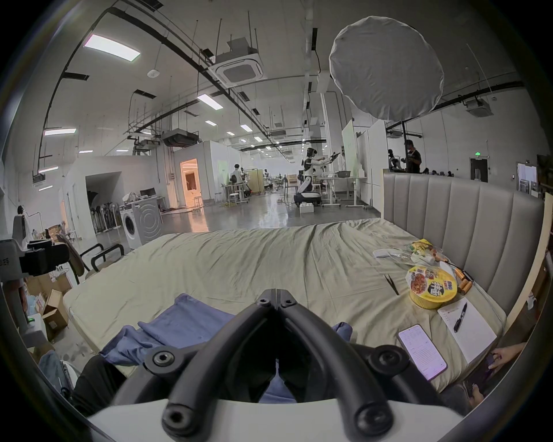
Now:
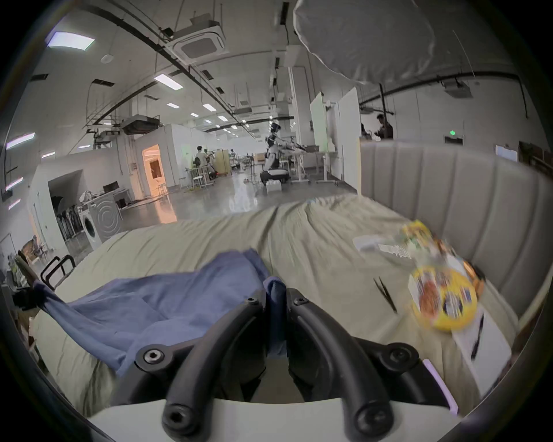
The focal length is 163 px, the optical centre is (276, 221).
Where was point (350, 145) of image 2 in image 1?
[378, 172]
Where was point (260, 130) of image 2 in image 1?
[293, 152]
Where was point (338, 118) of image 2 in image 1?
[368, 145]
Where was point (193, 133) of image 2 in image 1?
[229, 151]
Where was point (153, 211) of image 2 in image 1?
[186, 220]
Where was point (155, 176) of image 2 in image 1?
[189, 188]
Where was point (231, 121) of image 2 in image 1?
[265, 141]
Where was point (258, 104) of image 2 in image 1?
[292, 127]
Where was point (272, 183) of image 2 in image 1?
[305, 205]
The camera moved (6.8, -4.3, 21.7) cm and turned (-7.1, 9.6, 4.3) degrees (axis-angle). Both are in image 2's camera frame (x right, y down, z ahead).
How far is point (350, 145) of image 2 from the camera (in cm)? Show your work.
Match in image 1: (378, 172)
Lens distortion: too large to triangulate
Estimated depth: about 250.4 cm
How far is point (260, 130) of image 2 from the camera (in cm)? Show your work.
Match in image 1: (293, 152)
Lens distortion: too large to triangulate
Estimated depth: about 629.8 cm
